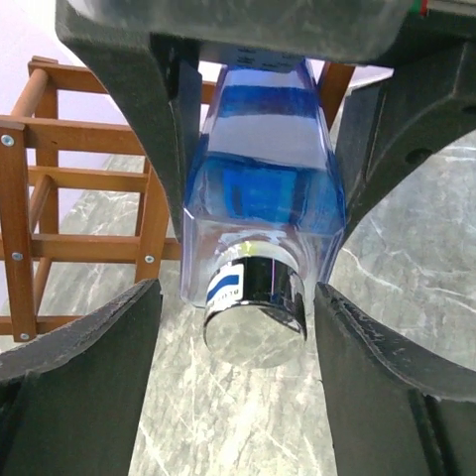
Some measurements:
The straight-line distance between the gripper tips and the silver cap is 1.9 cm.
The sideways correction needed to align the end effector with the bottle is 0.9 cm right.
The remaining forward travel before the fingers are even with the bottle is 2.6 cm.
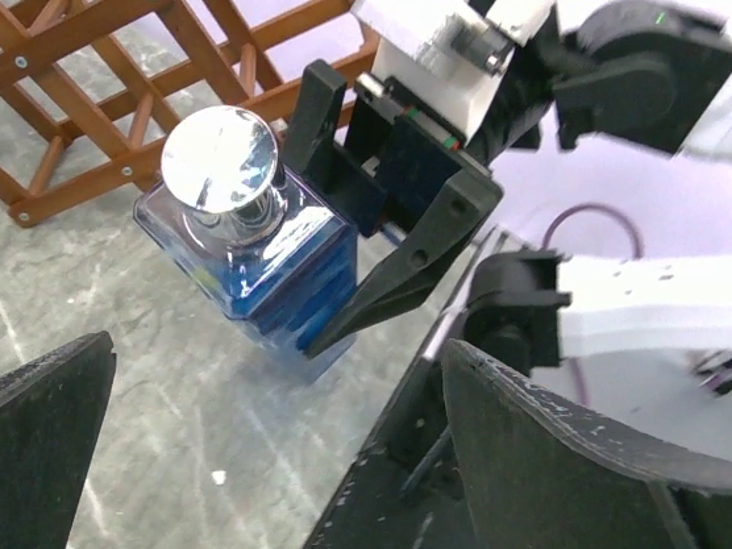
The straight-line distance between the gripper tips and the bottle at (249, 232) is 4.8 cm.
The sideways correction needed to align the end effector with the silver stopper is 1.6 cm left.
The remaining forward travel before the fingers are even with the silver stopper is 4.7 cm.
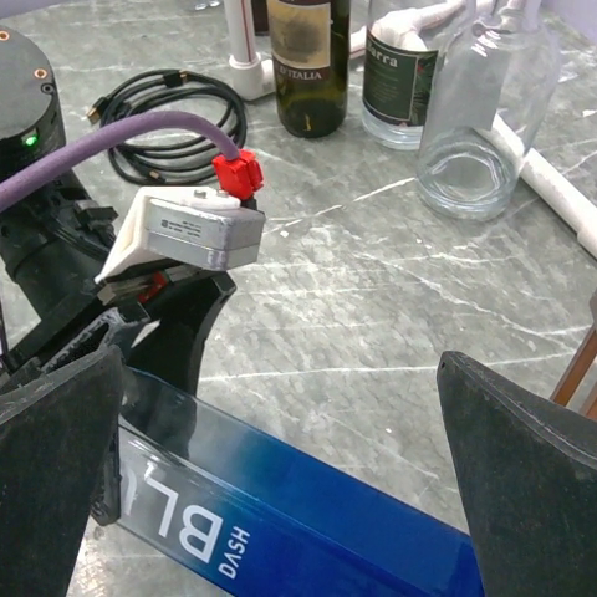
The straight-line distance between the gripper tips and the wine bottle at (305, 115) is 43.7 cm.
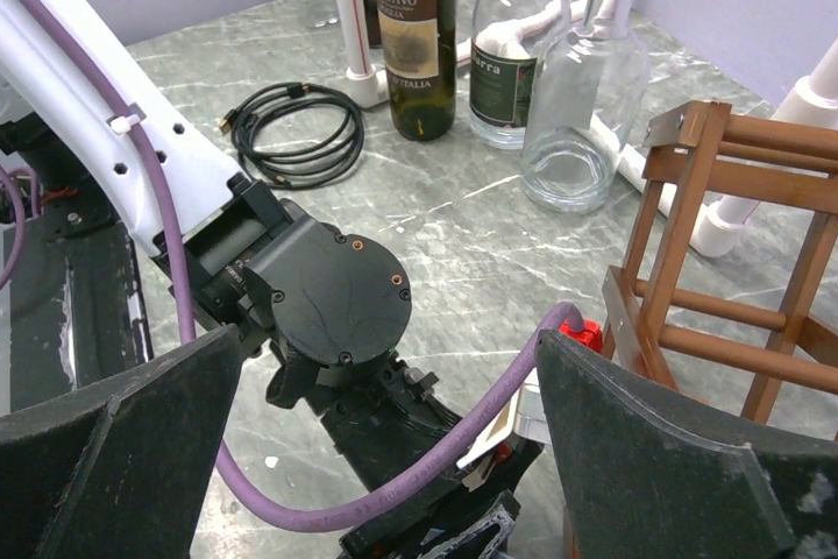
The straight-line distance between the gripper tips and the wine bottle at (414, 92) is 42.4 cm.
